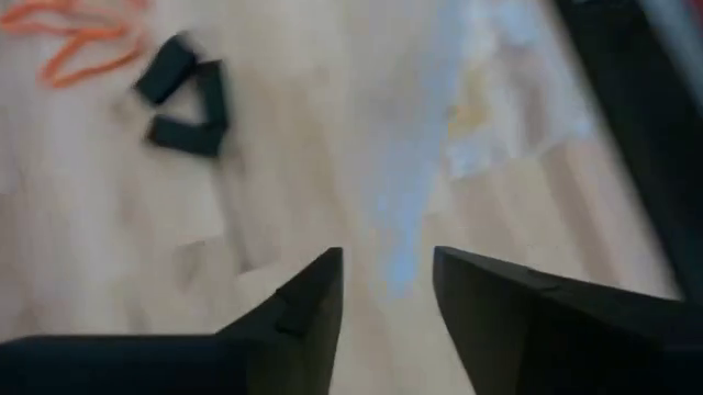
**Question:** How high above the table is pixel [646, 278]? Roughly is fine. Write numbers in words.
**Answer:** zero centimetres

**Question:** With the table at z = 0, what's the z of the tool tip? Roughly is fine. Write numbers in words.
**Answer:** sixteen centimetres

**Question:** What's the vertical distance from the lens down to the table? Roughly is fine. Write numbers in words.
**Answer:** twenty-six centimetres

